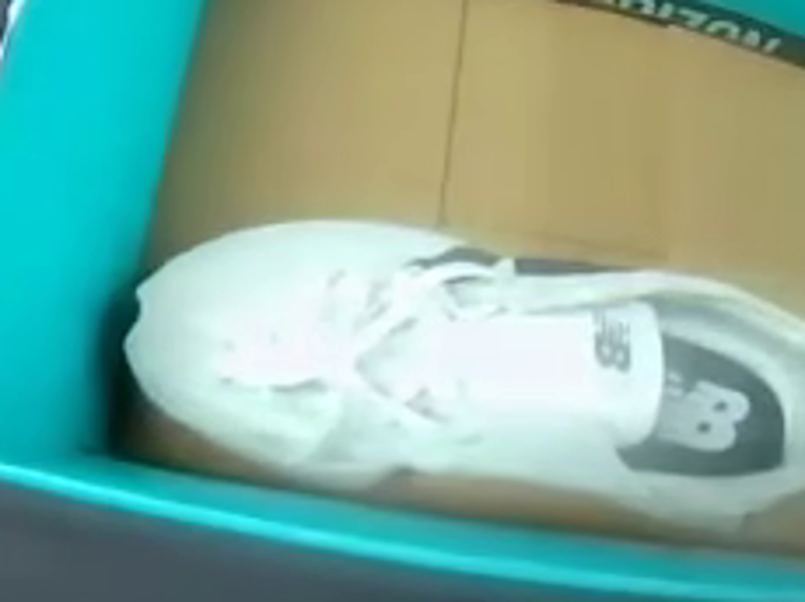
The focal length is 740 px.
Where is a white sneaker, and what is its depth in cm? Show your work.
Position in the image: (355, 351)
Edges: (501, 477), (523, 261)
Apparent size = sqrt((523 - 501)^2 + (477 - 261)^2) = 217 px
Physical size ≈ 7.3 cm
Depth = focal length * physical size / apparent size = 740 * 7.3 / 217 = 24.9 cm
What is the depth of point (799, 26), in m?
0.312
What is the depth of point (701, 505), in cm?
24.1
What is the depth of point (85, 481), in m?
0.180
